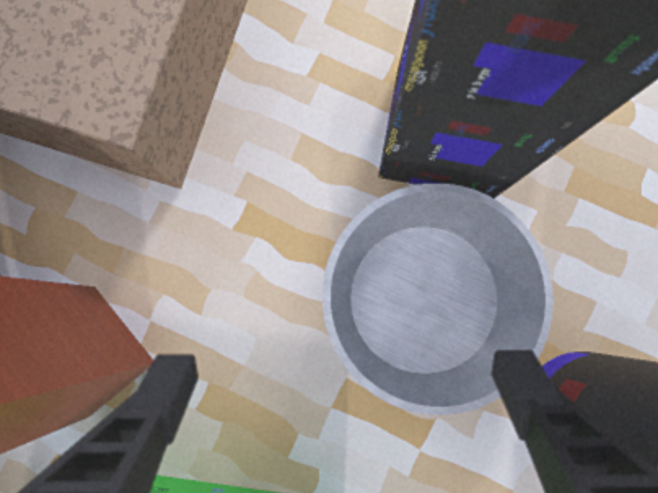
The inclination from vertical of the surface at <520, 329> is 16°.
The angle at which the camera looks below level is 82°.
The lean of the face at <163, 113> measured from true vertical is 0°.
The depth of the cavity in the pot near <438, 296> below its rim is 3.7 centimeters.
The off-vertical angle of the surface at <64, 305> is 0°.
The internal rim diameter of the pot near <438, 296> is 9.8 centimeters.
